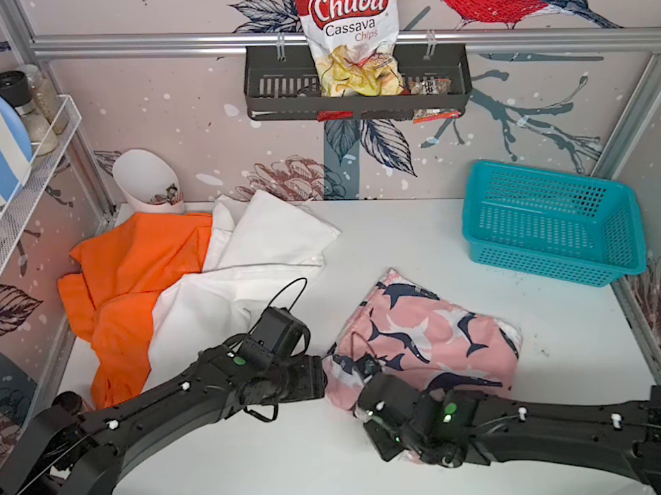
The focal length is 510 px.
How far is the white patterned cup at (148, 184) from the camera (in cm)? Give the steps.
Physical size ~ 12.1 cm
Edge pixels: (129, 202), (167, 165)
Size in the image = sqrt((167 - 129)**2 + (202 - 165)**2) = 53 px
Distance = focal length * physical size / size in the image = 510 * 12.1 / 53 = 116.4 cm
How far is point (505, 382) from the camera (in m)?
0.898
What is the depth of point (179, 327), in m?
0.970
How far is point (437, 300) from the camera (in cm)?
104.7
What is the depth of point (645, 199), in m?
1.091
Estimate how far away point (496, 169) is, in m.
1.177
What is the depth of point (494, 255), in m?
1.062
